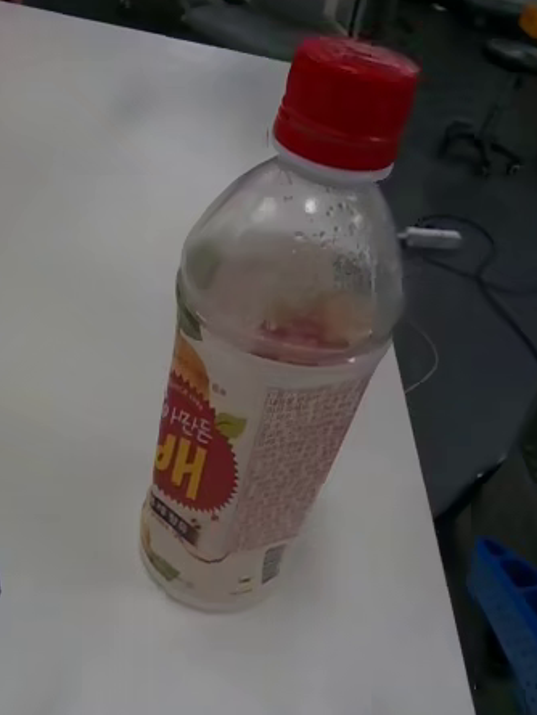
Pick the farther one: the point at (442, 31) or the point at (370, 8).
Answer: The point at (442, 31)
Pick the farther one: the point at (8, 641) or the point at (454, 635).
Answer: The point at (454, 635)
Pick the farther one: the point at (528, 294) or the point at (422, 678).
Answer: The point at (528, 294)
Please verify whether the lens is less than 50 cm from the point at (217, 543). (yes/no)
Answer: Yes
